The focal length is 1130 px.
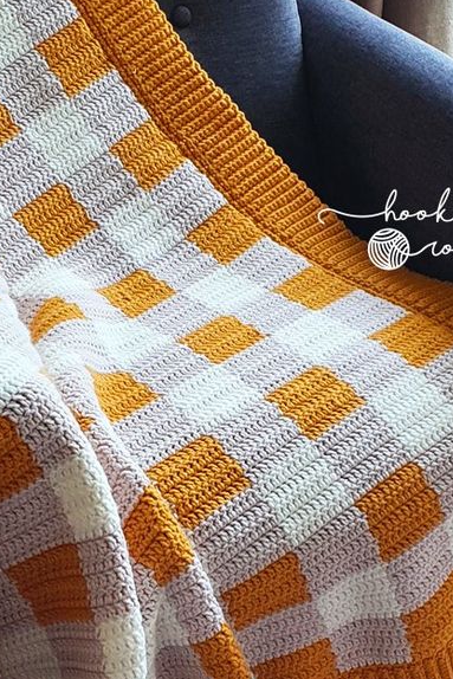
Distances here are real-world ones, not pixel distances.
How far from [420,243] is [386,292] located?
0.26 ft

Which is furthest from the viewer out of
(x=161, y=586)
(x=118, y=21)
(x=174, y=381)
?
(x=118, y=21)

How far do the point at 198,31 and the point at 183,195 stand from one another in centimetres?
22

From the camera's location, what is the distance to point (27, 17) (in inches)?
46.0

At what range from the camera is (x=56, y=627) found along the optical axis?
841 mm

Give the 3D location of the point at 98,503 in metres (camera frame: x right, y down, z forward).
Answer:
(-0.09, 0.12, 0.79)

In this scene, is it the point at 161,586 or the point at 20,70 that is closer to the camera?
the point at 161,586

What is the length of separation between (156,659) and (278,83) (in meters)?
0.70

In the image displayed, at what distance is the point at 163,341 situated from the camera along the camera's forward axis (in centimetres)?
107

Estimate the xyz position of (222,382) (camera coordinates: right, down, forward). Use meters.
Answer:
(0.00, 0.04, 1.01)

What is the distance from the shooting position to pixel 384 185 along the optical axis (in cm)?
124

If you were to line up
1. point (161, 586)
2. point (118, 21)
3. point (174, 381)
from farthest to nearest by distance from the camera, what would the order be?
point (118, 21), point (174, 381), point (161, 586)

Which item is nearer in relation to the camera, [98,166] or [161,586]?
[161,586]

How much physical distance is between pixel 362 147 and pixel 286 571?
0.54 m

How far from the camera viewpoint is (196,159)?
1207mm

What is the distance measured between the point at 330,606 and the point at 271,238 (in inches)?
16.6

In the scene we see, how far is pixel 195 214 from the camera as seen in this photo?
1198 mm

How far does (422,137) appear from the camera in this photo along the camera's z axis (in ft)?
3.85

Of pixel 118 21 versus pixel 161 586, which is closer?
pixel 161 586

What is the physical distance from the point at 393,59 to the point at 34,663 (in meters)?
0.73

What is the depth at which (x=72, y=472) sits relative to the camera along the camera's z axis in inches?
31.1

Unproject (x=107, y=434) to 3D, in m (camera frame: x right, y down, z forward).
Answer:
(-0.09, 0.07, 0.86)

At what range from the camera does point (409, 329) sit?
1.09 meters
